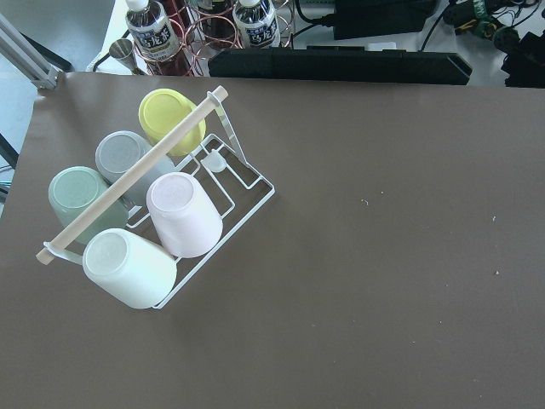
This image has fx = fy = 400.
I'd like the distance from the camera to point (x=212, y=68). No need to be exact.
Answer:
24 in from the camera.
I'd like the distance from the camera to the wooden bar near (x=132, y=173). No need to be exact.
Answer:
16 in from the camera.
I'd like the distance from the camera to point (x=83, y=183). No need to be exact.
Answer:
16 in from the camera.
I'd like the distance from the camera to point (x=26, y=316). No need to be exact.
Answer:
21 in from the camera.
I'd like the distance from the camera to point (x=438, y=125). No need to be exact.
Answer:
22 in from the camera.
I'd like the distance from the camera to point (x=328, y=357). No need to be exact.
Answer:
19 in from the camera.
